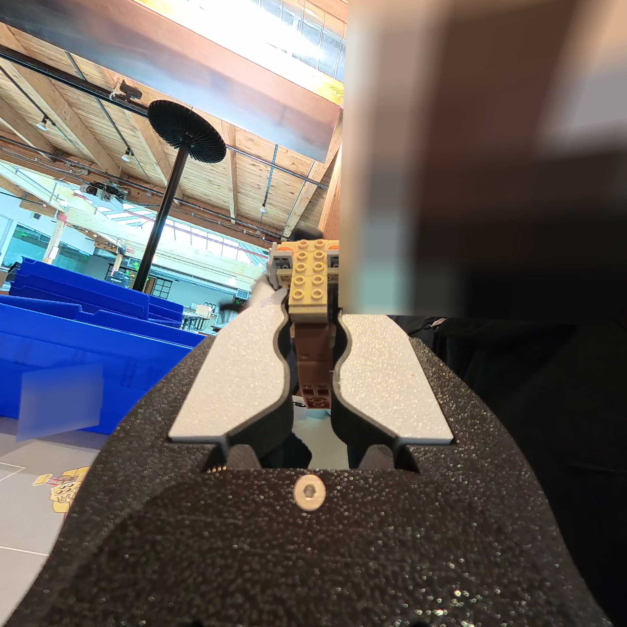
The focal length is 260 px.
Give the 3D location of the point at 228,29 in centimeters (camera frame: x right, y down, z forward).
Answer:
(-59.4, -198.0, 183.6)

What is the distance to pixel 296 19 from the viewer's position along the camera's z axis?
1.482m

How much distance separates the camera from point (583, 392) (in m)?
0.216

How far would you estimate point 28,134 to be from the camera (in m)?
4.468

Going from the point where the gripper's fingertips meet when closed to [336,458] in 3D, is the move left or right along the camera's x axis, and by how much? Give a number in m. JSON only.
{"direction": "right", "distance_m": 0.031}

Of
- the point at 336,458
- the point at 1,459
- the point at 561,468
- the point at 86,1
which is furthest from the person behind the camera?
the point at 86,1

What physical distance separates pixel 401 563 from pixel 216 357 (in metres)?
0.067

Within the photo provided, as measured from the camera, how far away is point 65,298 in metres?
0.575

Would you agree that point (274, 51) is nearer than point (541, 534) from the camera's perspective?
No

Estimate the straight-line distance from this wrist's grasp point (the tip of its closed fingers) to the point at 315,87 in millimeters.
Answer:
2554

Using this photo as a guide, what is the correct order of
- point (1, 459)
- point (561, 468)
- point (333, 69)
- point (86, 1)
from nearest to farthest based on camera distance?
point (1, 459) → point (561, 468) → point (333, 69) → point (86, 1)

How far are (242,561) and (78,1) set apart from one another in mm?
3120

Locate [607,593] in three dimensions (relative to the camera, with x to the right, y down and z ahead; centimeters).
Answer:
(19.7, 18.8, 17.6)

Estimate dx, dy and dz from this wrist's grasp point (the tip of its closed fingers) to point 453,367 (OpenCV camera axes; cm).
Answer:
(18.1, 8.0, 19.5)

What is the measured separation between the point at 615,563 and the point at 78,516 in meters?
0.308

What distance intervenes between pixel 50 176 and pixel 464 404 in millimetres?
7418

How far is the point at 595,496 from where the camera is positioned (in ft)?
0.633

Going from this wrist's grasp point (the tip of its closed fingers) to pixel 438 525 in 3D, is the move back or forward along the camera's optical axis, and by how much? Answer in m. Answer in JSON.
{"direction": "back", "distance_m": 0.098}

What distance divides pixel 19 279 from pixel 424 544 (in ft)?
2.787

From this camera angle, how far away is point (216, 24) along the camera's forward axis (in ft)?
6.001

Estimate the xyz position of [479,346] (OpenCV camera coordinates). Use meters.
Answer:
(0.190, 0.037, 0.300)

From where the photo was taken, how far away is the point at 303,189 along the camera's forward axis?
13.778ft

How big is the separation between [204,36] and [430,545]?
282.3cm

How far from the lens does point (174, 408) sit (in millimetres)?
68

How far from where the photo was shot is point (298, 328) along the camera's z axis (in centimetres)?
11.2

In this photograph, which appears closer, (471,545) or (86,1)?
(471,545)
